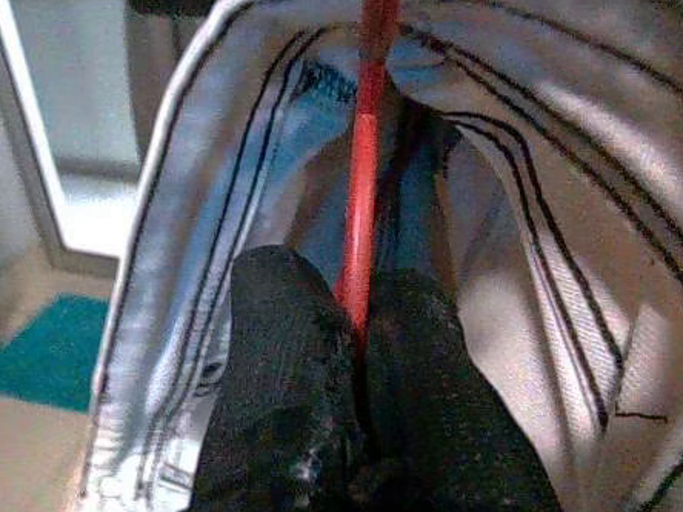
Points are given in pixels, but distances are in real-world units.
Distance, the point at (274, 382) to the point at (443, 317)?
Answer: Roughly 2.4 cm.
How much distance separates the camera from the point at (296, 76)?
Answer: 13.4 cm, roughly.
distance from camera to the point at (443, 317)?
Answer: Around 7.7 cm.
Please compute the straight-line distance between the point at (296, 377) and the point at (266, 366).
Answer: Roughly 0.3 cm in a straight line.
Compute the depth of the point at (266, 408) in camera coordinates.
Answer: That's 6.1 cm.
